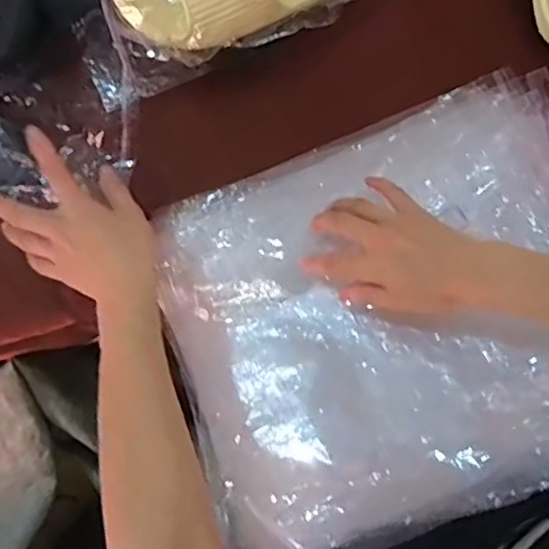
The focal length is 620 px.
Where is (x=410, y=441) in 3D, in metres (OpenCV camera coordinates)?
(0.115, 0.140, 0.524)

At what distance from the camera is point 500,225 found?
0.56 metres

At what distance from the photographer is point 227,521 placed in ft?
1.67

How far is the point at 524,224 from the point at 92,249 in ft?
1.24

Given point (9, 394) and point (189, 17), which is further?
point (9, 394)

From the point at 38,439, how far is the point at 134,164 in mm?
365

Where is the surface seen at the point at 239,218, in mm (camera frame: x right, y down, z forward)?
(-32, -53, 579)

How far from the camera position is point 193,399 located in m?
0.57

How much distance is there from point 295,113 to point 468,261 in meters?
0.24

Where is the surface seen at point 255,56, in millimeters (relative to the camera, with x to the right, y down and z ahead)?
(-18, -216, 603)

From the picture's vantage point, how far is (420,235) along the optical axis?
48.5 centimetres

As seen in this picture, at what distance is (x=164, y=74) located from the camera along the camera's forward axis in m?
0.62

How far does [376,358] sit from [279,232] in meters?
0.15

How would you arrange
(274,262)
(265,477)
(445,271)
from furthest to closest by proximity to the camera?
(274,262) > (265,477) > (445,271)

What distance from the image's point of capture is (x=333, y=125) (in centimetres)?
60.6

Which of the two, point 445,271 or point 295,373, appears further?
point 295,373

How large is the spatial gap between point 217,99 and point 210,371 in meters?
0.27

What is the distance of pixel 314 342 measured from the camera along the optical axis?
56.5 cm

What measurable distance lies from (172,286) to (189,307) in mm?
24

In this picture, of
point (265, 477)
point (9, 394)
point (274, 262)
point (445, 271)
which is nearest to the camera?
point (445, 271)

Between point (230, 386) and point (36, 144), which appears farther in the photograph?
point (230, 386)

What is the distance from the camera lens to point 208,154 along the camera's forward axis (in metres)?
0.62

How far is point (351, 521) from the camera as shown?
1.621 ft
